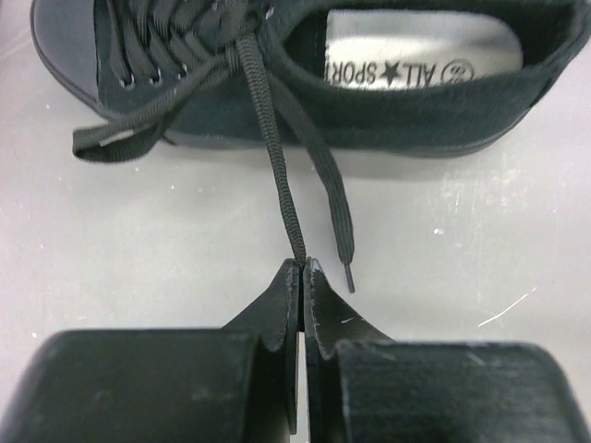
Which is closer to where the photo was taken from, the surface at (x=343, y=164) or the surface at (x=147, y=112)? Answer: the surface at (x=147, y=112)
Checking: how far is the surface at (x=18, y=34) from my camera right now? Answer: 24.0 centimetres
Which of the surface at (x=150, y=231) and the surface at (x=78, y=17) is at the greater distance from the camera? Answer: the surface at (x=150, y=231)
